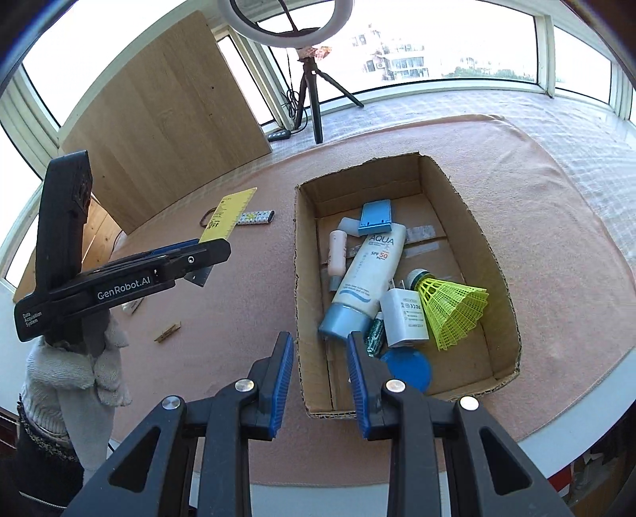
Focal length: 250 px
How much farther off is point [230, 128] than point [402, 306] in centimeters?
24.9

How much farther off is the blue stand at [376, 216] than the blue lid at [409, 368] in centimeters?
8.8

How much farther off is the wooden clothespin at [167, 331] than the white charger at [405, 318] in centimeters?
13.7

How much farther off is the white sunscreen tube at [372, 273] than the yellow shuttlecock at [452, 307] in centimeters?
6.7

How much farther off is point [440, 366] than point [371, 401] in centimeters?
11.8

